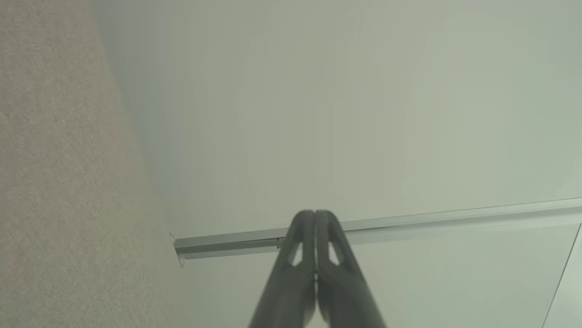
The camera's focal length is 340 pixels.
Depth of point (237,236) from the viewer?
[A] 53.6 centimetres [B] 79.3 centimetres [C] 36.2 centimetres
[B] 79.3 centimetres
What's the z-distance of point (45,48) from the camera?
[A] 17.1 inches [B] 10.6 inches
[B] 10.6 inches
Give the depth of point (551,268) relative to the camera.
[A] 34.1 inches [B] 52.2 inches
[A] 34.1 inches
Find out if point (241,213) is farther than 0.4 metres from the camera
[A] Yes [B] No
[A] Yes
